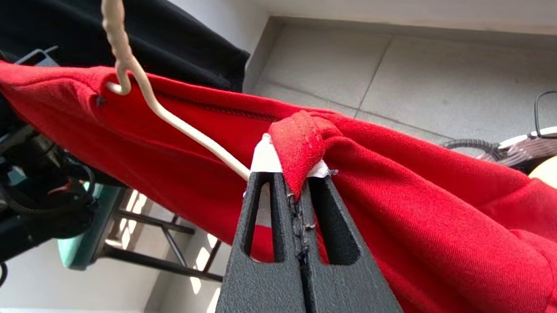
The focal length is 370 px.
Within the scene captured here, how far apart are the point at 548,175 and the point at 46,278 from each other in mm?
1670

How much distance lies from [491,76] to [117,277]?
1.61 m

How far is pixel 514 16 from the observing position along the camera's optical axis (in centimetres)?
75.5

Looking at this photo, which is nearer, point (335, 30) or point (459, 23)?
point (459, 23)

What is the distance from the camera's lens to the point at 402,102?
41.40 inches

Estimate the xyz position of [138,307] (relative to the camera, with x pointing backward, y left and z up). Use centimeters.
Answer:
(-172.5, 68.0, -73.2)

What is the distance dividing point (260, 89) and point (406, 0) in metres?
0.78

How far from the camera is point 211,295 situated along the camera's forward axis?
4.985 ft

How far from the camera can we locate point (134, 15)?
0.60 meters

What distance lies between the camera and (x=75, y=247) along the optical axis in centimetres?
103.4

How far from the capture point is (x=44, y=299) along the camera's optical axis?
1.45 metres

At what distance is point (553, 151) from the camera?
1.681 feet

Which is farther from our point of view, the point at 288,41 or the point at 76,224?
the point at 288,41

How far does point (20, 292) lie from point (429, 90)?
164.2 cm

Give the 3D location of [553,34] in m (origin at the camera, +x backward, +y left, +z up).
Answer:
(-0.759, -0.538, 0.239)

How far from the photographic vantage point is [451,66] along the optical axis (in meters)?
0.97

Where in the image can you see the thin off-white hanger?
(143,84)

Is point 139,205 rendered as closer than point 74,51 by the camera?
No
